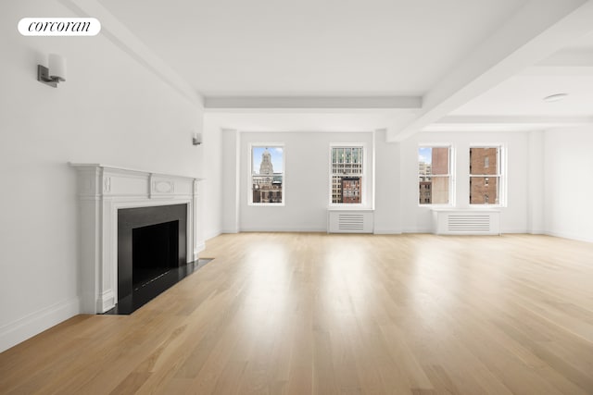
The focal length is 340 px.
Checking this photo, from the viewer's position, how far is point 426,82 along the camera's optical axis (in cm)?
506

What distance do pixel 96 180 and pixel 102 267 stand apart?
72 cm

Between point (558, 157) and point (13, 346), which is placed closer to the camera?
point (13, 346)

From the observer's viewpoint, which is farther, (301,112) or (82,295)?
(301,112)

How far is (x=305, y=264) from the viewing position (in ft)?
16.1

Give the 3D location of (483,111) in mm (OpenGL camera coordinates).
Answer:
(3773, 1741, -6938)

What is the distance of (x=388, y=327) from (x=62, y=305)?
2478 millimetres

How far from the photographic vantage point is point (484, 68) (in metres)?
3.68

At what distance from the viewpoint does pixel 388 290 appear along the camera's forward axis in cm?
353

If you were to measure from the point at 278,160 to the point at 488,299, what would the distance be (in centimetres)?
666

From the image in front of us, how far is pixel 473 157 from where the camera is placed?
9.22 meters

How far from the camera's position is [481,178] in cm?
923

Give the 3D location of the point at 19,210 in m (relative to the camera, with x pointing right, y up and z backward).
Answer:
(-1.80, -0.08, -2.23)

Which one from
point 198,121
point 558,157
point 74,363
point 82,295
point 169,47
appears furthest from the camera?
point 558,157

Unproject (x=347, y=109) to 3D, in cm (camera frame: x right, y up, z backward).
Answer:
(87, 149, -582)

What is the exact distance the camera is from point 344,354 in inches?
82.7

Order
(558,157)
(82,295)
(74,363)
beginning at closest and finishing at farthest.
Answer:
(74,363), (82,295), (558,157)

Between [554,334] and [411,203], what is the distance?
6765 millimetres

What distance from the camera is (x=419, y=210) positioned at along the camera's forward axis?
9.06 m

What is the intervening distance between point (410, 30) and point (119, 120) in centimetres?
304

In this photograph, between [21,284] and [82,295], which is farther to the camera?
[82,295]

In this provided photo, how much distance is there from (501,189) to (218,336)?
30.4 ft

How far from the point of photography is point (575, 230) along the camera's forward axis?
7.95 metres
